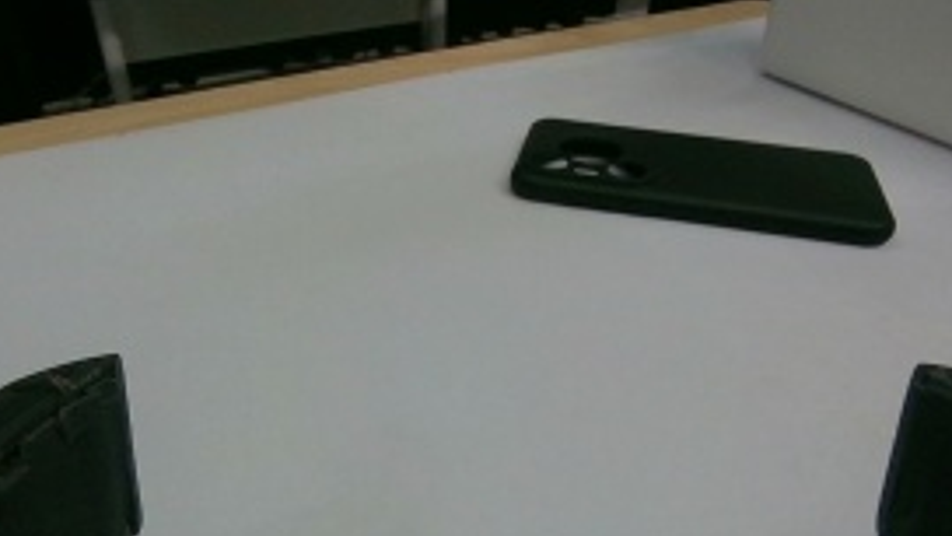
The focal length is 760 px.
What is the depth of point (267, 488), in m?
0.21
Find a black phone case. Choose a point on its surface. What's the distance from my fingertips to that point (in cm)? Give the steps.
Where the fingertips would meet: at (502, 412), depth ≈ 11.4 cm
Black phone case: at (778, 190), depth ≈ 33.5 cm
Forward = object depth - fingertip depth = 33.5 - 11.4 = 22.1 cm
Right of the fingertips ≈ 14.1 cm
Down from the fingertips ≈ -8.3 cm
Straight-line distance = √(forward² + right² + down²) = √(22.1² + 14.1² + (-8.3)²) = 27.5 cm
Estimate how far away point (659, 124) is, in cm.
41.4
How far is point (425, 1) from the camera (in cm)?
179.7
